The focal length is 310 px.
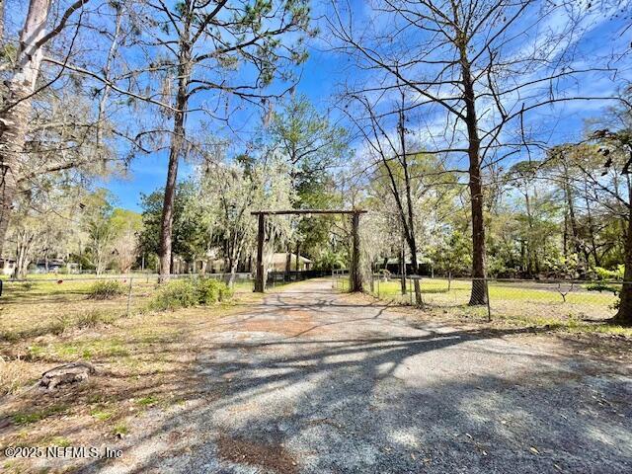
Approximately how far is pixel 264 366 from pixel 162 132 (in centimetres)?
387

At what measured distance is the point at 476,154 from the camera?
28.1 feet

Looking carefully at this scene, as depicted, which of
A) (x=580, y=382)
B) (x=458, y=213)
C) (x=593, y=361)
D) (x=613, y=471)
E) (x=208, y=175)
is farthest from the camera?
(x=458, y=213)

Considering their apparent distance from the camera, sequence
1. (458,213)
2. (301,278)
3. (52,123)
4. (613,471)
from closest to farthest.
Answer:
1. (613,471)
2. (52,123)
3. (458,213)
4. (301,278)

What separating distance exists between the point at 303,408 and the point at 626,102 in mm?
6860

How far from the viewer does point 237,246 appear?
64.6 ft

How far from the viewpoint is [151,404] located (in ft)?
8.95

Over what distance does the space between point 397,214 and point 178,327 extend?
15.0m

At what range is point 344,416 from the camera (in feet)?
8.38

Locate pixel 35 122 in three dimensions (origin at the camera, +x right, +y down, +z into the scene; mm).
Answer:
(-5054, -2052, 5562)

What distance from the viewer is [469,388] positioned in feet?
10.3

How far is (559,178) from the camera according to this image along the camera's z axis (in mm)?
6070

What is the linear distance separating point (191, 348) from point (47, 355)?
170 cm

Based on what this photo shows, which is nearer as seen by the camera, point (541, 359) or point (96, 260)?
point (541, 359)

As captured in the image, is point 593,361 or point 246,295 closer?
point 593,361

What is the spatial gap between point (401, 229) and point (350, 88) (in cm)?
1265

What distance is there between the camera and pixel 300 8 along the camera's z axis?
5.36m

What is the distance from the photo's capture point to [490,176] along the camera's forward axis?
23.2 feet

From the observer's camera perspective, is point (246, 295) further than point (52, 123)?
Yes

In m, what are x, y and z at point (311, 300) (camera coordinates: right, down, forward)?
(-0.16, 2.34, 11.35)

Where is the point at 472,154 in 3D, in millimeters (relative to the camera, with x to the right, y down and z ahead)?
(4370, -2302, 8633)

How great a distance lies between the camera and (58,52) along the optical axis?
4.00 m

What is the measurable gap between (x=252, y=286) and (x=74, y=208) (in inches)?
378
